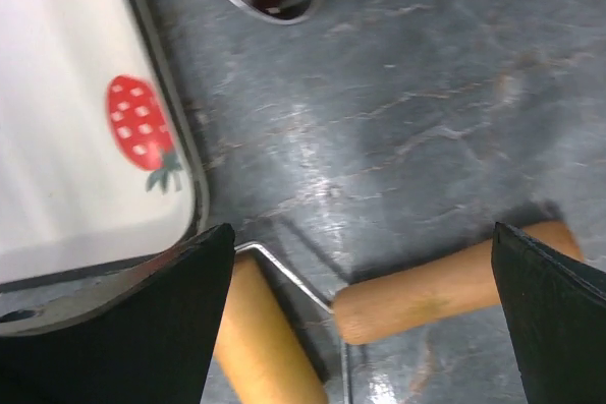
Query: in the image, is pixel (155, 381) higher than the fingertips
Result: no
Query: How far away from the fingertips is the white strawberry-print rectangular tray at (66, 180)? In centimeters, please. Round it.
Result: 20 cm
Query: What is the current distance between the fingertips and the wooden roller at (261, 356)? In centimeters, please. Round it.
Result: 11 cm
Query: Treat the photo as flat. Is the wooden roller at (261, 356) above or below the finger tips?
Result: below
